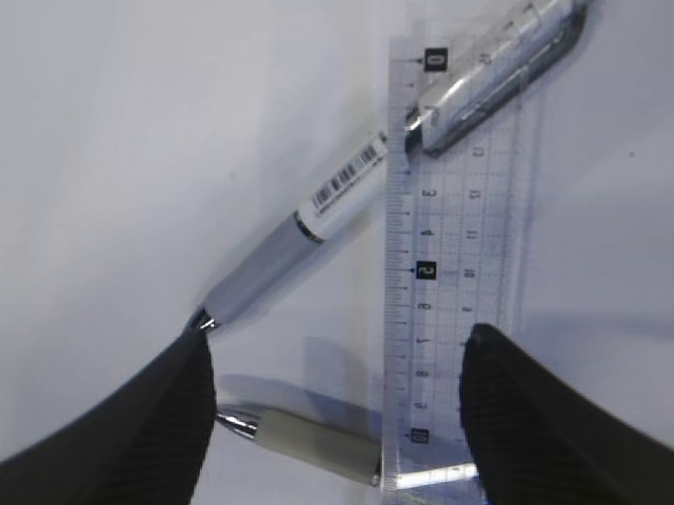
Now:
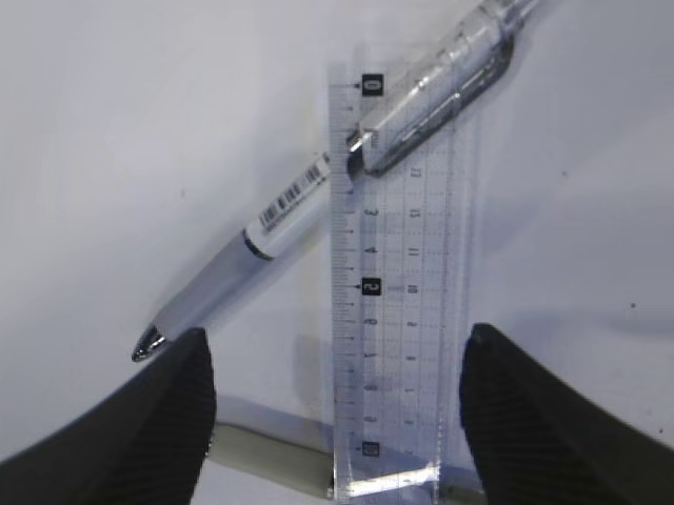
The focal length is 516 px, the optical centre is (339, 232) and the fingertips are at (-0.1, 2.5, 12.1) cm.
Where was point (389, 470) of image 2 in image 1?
[437, 458]
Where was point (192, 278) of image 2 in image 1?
[241, 260]
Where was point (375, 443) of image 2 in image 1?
[424, 430]
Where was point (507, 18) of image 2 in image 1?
out of view
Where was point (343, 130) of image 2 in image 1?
[403, 108]
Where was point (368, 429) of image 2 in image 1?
[417, 416]
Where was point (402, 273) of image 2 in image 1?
[459, 256]
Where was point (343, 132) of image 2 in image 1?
[403, 109]
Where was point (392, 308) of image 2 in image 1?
[447, 293]
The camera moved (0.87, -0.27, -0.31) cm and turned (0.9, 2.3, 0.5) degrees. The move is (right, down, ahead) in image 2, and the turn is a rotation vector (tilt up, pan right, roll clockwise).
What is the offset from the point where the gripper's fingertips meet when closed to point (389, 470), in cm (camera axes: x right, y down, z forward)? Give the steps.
In image 1: (437, 458)
Lens distortion: small
Corrected for the turn = (437, 458) rotated by (-0.9, -2.3, -0.5) degrees = (418, 465)
Disparity in x = 418 - 389 = 29 px
Pixels from centre = 418 - 339 = 79 px
Depth = (focal length · move right - pixels from centre · move ahead) / disparity = (516 · 0.87 - 79 · (-0.31)) / 29 = (448.92 - (-24.49)) / 29 = 473.41 / 29 = 16.3 cm
Right of the camera = (x - centre x) · depth / focal length = (389 - 339) · 16.3 / 516 = 1.6 cm
Down from the camera = (y - centre y) · depth / focal length = (470 - 232) · 16.3 / 516 = 7.5 cm
Offset = (right, down, depth) - fingertips = (1.6, 7.5, 16.3) - (-0.1, 2.5, 12.1) = (1.7, 5.0, 4.2) cm
Between the fingers? no
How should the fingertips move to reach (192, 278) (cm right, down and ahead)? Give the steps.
In image 1: (241, 260)
Lens distortion: small
Corrected for the turn = (241, 260) rotated by (-0.9, -2.3, -0.5) degrees = (220, 269)
Disparity in x = 220 - 192 = 28 px
Pixels from centre = 220 - 339 = -119 px
Depth = (focal length · move right - pixels from centre · move ahead) / disparity = (516 · 0.87 - (-119) · (-0.31)) / 28 = (448.92 - 36.89) / 28 = 412.03 / 28 = 14.7 cm
Right of the camera = (x - centre x) · depth / focal length = (192 - 339) · 14.7 / 516 = -4.2 cm
Down from the camera = (y - centre y) · depth / focal length = (278 - 232) · 14.7 / 516 = 1.3 cm
Offset = (right, down, depth) - fingertips = (-4.2, 1.3, 14.7) - (-0.1, 2.5, 12.1) = (-4.1, -1.2, 2.6) cm
Between the fingers? no
